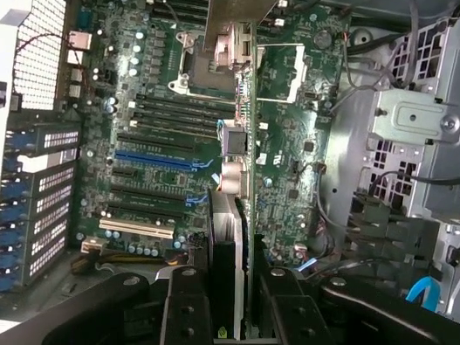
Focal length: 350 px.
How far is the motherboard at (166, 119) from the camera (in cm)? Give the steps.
Physical span ≈ 29.7 cm
Opposite edges: (70, 104), (325, 145)
Apparent span = √((325 − 70)² + (145 − 104)²) = 258 px
Distance = focal length × physical span ÷ apparent span = 350 × 29.7 ÷ 258 = 40.3 cm
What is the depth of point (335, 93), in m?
0.40
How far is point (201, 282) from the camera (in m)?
0.10
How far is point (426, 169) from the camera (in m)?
0.33
